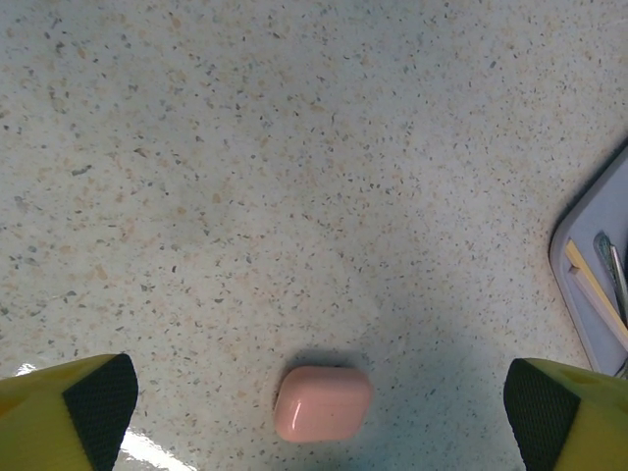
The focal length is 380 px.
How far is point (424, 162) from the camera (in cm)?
23.6
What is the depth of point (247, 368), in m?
0.21
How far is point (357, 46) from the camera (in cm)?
20.0
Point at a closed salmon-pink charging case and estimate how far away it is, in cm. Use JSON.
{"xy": [323, 402], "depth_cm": 21.5}
